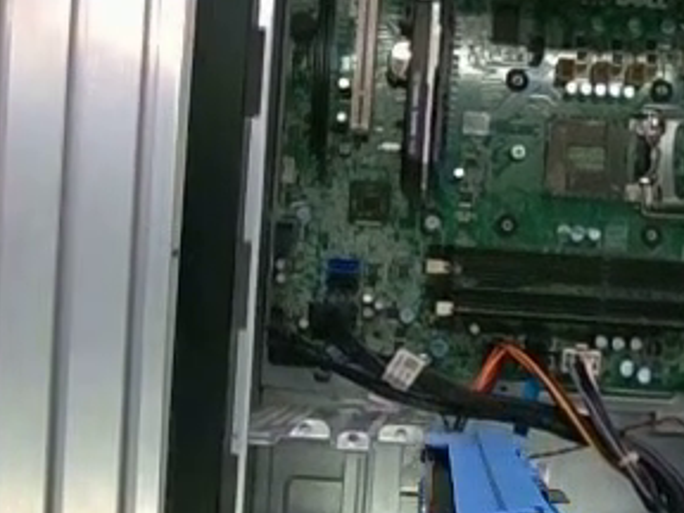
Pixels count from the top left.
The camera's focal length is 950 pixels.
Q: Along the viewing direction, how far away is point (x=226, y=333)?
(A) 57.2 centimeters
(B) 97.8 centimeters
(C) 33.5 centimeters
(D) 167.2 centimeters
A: C
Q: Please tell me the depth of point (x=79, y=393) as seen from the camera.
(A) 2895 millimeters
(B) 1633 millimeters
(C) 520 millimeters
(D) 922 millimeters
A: C
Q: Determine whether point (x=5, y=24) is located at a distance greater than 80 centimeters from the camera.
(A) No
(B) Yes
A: A
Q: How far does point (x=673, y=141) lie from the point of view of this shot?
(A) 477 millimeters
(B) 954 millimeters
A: A
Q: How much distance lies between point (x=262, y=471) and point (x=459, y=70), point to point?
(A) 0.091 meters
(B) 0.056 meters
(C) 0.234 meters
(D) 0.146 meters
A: C
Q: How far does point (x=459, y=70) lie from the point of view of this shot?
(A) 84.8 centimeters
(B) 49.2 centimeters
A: B
